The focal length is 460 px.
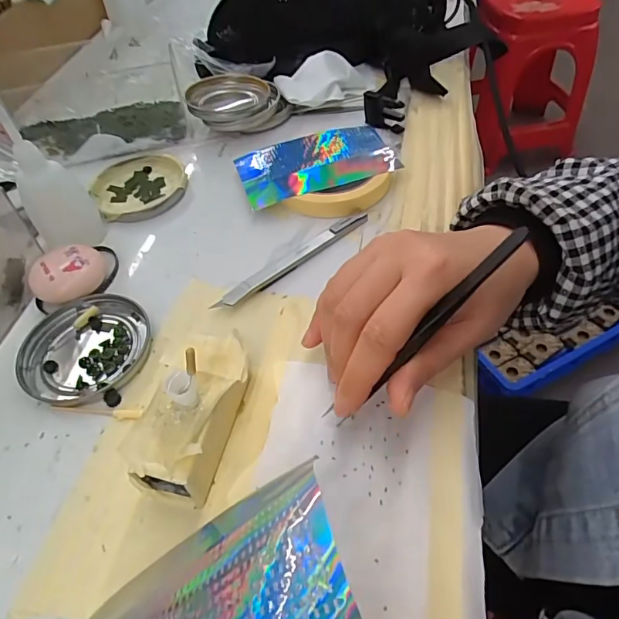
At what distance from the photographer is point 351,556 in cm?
20.8

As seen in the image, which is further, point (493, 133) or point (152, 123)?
point (493, 133)

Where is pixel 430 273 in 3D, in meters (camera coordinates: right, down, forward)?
(0.055, -0.016, 0.209)

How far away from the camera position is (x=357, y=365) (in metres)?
0.217

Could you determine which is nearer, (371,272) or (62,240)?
(371,272)

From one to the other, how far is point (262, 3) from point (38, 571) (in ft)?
1.983

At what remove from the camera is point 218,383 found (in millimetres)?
234

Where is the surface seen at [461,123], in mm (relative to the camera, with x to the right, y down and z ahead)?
(140, -171, 423)

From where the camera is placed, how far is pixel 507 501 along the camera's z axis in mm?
382

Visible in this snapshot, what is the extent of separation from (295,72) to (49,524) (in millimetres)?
438

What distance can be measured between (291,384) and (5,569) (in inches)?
6.41

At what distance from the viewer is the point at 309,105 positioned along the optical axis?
448 millimetres

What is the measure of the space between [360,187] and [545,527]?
26.1 centimetres

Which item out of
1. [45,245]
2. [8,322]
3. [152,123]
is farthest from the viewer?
[152,123]

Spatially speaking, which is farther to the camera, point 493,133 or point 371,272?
point 493,133

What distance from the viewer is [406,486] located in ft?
0.745

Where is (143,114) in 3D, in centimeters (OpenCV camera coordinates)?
(-17.0, -20.0, 47.5)

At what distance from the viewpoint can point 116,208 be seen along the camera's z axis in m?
0.387

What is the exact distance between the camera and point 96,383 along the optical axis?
0.279m

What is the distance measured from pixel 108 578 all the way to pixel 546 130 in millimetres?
1759

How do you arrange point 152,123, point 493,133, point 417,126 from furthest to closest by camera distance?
point 493,133
point 152,123
point 417,126

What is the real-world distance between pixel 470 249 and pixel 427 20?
43.1 centimetres

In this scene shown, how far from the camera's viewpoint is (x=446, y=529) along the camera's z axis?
0.216m
